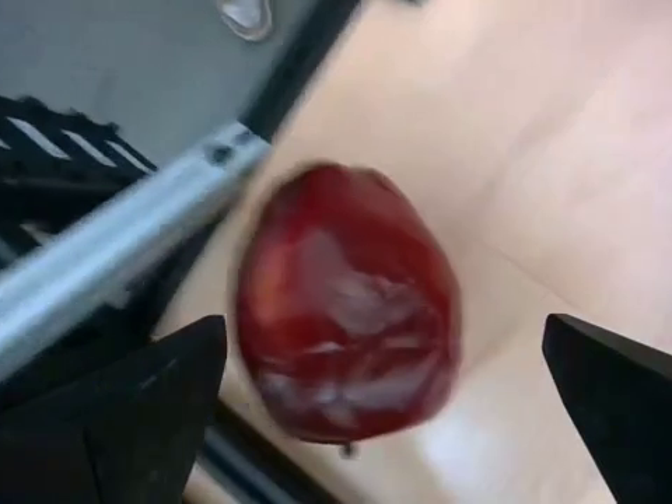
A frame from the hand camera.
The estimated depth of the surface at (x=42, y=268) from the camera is 15cm.
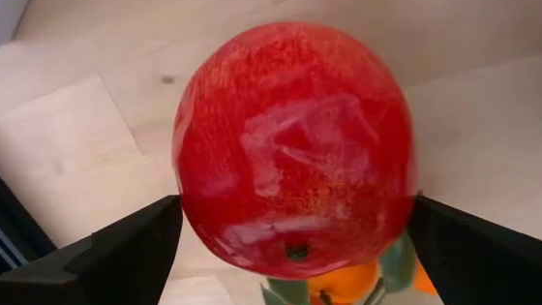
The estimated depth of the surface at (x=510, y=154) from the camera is 13cm.
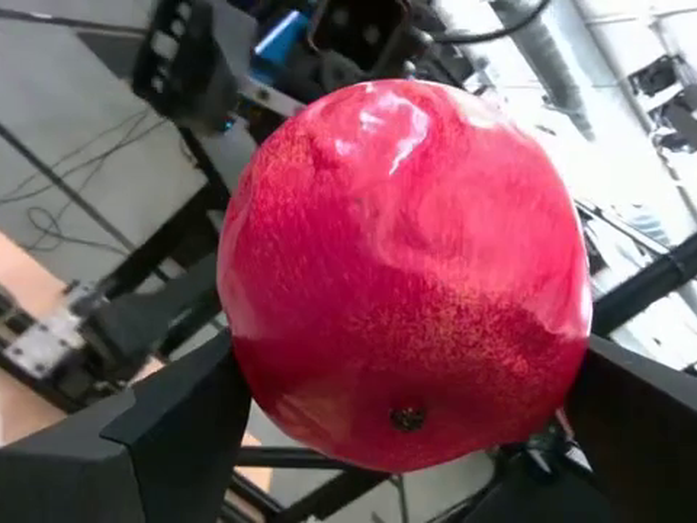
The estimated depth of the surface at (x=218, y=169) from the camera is 115cm.
